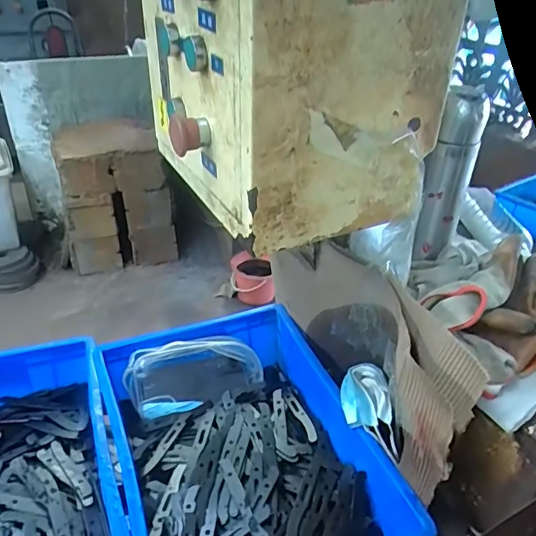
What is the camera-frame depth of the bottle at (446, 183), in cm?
58.8
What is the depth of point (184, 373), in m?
0.723
